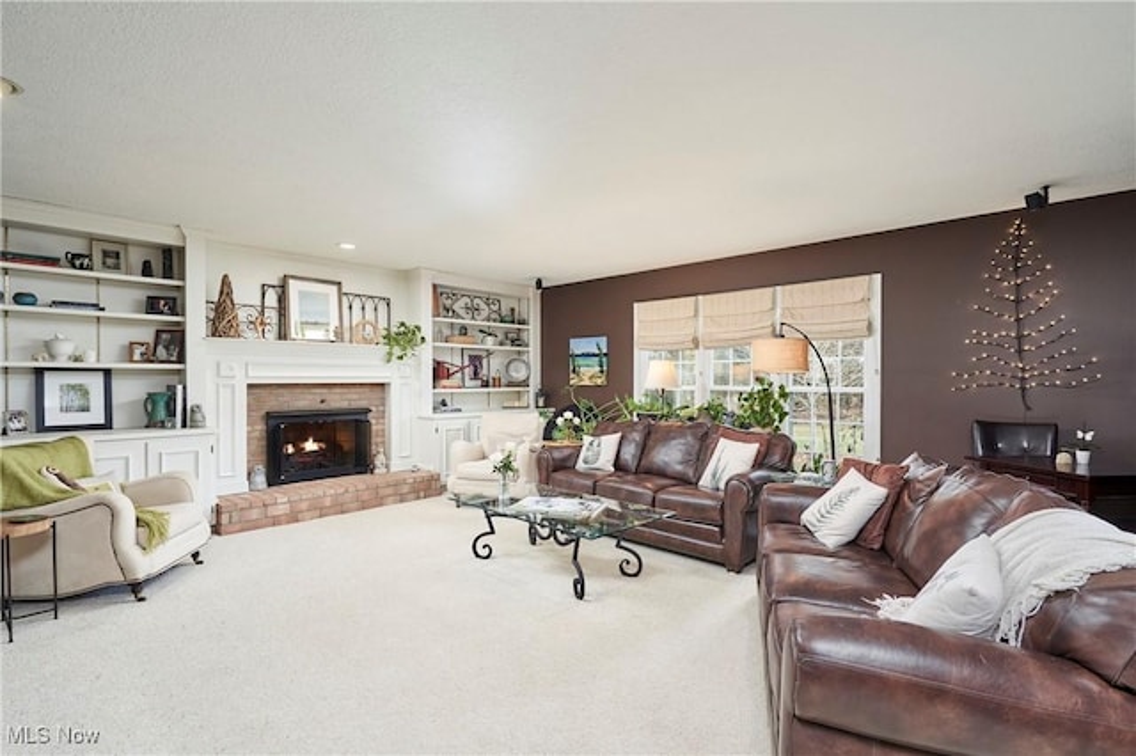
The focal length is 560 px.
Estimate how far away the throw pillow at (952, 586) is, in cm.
153.8
